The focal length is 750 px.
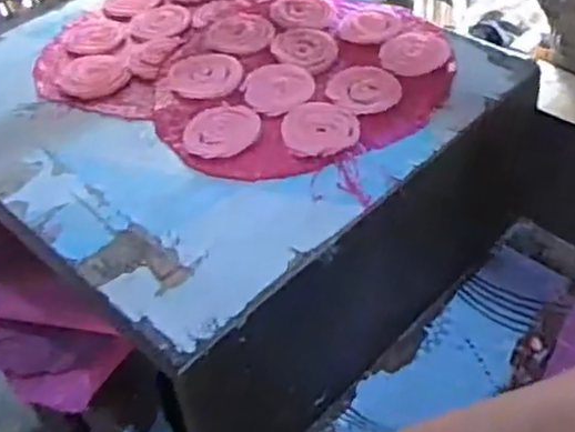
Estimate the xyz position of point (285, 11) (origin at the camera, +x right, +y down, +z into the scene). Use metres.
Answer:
(-0.002, -0.265, 0.956)

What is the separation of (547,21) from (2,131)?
2.507 ft

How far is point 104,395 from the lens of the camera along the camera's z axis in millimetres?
1591

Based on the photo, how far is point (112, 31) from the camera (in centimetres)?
99.9

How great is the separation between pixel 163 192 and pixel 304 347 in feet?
0.673

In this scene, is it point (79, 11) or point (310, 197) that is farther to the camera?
point (79, 11)

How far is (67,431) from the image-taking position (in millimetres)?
1615

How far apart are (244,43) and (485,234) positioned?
37.9 centimetres

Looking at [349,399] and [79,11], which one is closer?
[349,399]

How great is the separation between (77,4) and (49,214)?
44.3cm

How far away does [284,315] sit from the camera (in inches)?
26.90

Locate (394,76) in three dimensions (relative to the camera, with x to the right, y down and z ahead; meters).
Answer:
(0.124, -0.161, 0.854)

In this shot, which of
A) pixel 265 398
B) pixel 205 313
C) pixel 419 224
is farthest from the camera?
pixel 419 224

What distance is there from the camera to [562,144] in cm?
98.3

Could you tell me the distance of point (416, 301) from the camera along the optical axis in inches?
34.58

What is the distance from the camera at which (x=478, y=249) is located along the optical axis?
931mm

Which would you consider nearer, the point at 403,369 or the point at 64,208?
the point at 64,208

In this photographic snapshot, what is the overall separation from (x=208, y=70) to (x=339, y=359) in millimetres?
363

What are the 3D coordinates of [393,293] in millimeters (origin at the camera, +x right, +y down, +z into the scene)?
(115, 83, 828)

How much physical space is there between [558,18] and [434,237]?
42.3cm

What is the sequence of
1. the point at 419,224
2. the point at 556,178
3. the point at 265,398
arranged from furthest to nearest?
the point at 556,178 > the point at 419,224 > the point at 265,398

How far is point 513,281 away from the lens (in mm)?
942

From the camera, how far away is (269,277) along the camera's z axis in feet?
2.188
